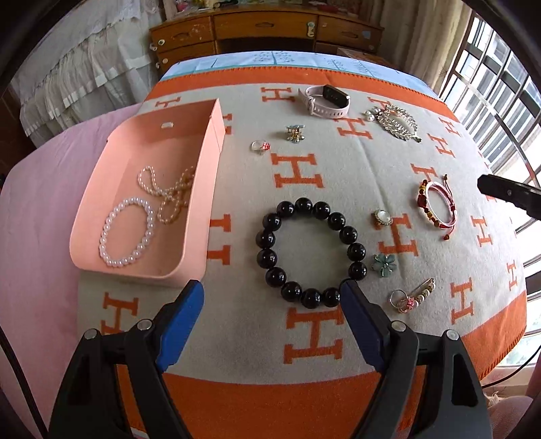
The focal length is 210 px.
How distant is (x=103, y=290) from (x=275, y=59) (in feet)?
1.564

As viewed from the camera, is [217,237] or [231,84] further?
[231,84]

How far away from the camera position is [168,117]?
0.188 meters

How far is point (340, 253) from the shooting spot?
0.164 metres

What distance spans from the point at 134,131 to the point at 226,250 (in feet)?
0.603

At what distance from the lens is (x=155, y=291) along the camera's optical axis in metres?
0.152

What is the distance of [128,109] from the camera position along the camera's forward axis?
46.3 centimetres

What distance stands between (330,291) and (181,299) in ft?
0.336

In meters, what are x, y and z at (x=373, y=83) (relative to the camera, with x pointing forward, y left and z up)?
(0.289, -0.199, 0.279)

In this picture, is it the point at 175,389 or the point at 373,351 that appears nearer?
the point at 373,351

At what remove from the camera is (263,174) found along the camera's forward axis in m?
0.195

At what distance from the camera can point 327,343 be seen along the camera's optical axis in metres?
0.136

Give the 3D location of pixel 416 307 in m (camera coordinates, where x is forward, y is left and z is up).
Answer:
(0.142, -0.131, -0.070)

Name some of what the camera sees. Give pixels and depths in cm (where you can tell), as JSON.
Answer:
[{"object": "white pearl bracelet", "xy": [127, 233]}, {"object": "little brooch", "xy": [296, 132], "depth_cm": 20.7}, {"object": "black bead bracelet", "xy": [311, 253]}, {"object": "charm pin", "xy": [411, 297], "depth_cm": 14.6}, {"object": "rhinestone hair comb", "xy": [397, 123], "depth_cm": 23.4}, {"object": "pink smartwatch", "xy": [326, 101], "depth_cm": 24.9}]

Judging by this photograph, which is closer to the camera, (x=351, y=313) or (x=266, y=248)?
(x=351, y=313)

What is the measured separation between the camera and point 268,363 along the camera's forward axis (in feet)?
0.432

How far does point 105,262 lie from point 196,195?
12.4cm

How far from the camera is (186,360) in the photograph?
0.131 metres
